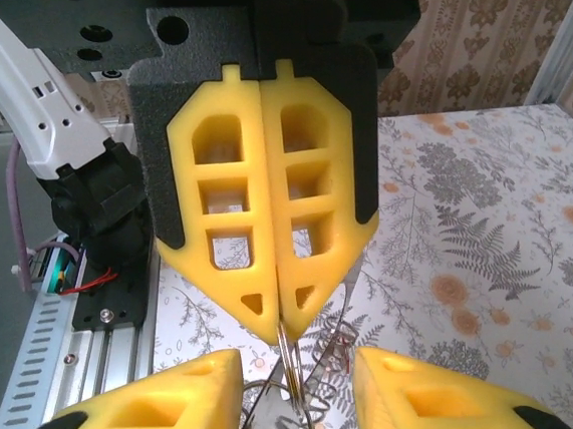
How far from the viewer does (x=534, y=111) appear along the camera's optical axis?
703mm

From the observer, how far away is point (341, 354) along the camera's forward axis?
15.09 inches

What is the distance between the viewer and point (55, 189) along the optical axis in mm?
355

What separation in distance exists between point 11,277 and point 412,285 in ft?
1.505

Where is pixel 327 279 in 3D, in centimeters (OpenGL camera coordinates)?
(1.0, -1.5, -9.3)

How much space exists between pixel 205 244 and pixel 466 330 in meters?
0.391

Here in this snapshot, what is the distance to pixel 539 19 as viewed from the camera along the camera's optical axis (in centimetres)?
67.8

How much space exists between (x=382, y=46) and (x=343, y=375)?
12.72 inches

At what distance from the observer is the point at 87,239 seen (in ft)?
1.299

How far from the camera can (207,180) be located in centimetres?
8.3

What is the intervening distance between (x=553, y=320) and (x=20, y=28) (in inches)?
19.41

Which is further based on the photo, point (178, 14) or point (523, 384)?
point (523, 384)

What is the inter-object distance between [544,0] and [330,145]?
795 mm

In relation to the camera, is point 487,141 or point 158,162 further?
point 487,141

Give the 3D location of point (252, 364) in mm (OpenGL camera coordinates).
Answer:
(-33, -145, -377)

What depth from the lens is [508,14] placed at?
66.4 centimetres

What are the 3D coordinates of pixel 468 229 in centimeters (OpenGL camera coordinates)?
(23.4, -1.9, -49.9)

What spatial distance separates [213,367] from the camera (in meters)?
0.081

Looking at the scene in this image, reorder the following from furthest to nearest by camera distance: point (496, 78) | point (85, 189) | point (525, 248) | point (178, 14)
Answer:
point (496, 78) → point (525, 248) → point (85, 189) → point (178, 14)

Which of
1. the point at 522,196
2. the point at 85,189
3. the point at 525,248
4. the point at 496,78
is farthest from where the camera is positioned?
the point at 496,78

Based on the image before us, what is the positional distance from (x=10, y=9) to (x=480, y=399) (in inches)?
4.54

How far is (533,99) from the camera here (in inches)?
30.89

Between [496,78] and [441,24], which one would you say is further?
[496,78]
